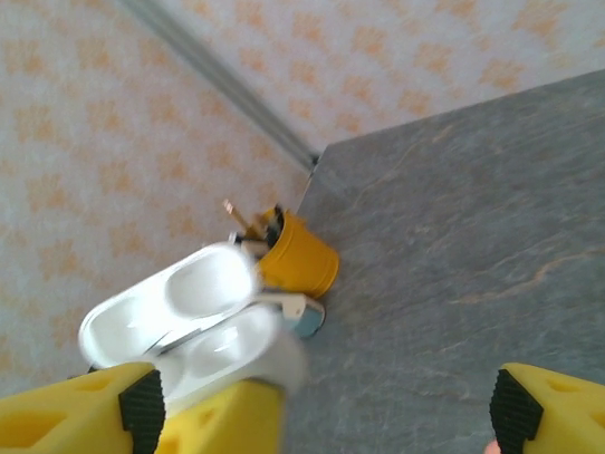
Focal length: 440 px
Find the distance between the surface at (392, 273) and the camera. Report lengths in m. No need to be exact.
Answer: 0.56 m.
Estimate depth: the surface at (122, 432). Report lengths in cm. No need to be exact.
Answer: 8 cm.
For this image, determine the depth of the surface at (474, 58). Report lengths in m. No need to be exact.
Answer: 0.56 m.
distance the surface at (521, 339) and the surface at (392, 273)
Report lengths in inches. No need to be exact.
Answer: 7 in.
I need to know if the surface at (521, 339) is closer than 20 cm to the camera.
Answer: No.
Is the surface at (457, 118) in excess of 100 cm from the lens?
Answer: No.
